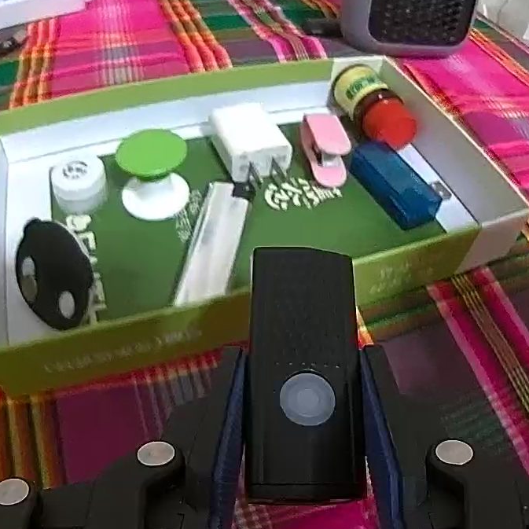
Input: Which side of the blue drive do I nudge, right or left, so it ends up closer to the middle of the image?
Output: right
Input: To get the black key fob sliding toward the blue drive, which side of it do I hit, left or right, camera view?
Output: left
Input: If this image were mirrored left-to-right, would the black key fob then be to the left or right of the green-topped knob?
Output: right
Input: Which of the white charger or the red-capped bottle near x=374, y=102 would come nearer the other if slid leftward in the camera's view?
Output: the red-capped bottle
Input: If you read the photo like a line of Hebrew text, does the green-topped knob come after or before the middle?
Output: after
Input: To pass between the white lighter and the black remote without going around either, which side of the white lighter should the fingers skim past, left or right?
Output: right
